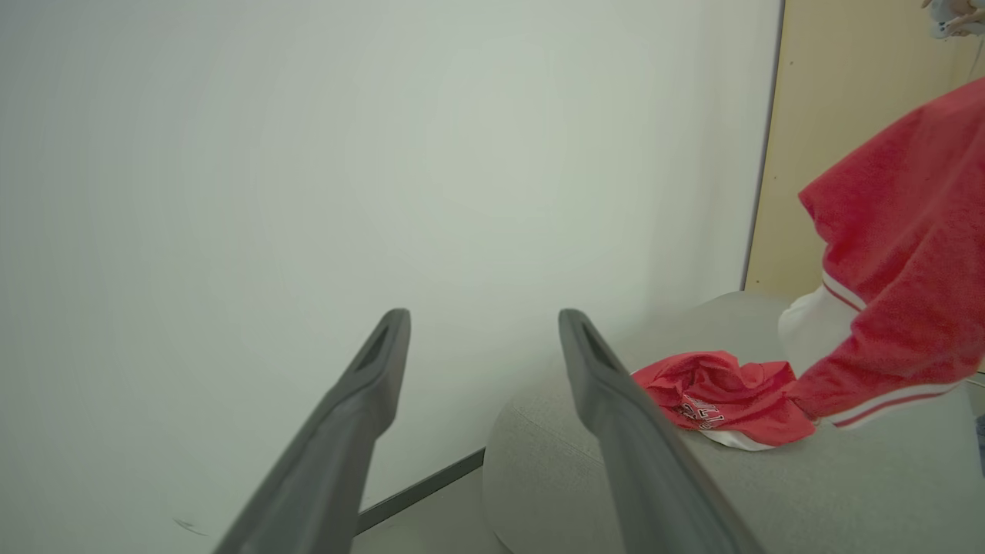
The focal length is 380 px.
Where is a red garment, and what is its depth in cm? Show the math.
Position in the image: (712, 395)
Edge pixels: (719, 429), (731, 356)
Apparent size = √((731 - 719)² + (429 - 356)²) = 74 px
Physical size ≈ 9.5 cm
Distance = focal length × physical size / apparent size = 380 × 9.5 / 74 = 48.8 cm
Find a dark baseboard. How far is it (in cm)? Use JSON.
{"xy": [419, 491], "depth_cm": 88.5}
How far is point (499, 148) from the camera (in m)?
0.810
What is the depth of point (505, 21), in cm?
74.1
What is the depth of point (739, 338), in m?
0.817
